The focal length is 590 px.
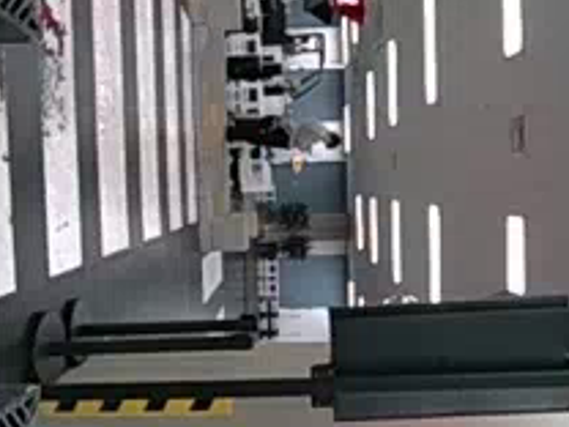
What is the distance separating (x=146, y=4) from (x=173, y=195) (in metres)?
1.626

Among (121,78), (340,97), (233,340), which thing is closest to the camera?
(233,340)

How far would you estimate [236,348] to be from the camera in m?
2.387

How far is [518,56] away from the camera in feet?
13.840

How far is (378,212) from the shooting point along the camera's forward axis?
9.623 meters

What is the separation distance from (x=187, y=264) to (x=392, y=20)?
4.765 metres

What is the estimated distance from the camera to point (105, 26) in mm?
3362

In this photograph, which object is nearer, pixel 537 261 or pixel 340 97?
pixel 537 261

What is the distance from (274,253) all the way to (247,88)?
14.187ft

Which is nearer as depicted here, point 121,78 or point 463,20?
point 121,78

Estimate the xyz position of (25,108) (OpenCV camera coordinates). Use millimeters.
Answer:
(-1039, -423, 2323)

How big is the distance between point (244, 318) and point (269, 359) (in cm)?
33.4

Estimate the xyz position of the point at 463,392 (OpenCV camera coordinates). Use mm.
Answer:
(500, 504, 1682)

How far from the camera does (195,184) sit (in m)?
6.540

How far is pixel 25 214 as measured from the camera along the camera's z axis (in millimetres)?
2299

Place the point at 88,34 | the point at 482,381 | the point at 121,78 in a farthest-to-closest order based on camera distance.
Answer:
the point at 121,78 > the point at 88,34 > the point at 482,381

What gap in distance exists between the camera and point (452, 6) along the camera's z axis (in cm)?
576.5

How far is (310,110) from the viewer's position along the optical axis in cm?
1219.9

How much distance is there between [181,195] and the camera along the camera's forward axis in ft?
18.316

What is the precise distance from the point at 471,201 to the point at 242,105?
4.789 m

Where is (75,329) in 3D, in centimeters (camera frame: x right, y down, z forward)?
(-90.6, 50.3, 251.2)

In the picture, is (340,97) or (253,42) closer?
(253,42)

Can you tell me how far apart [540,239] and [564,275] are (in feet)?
1.275
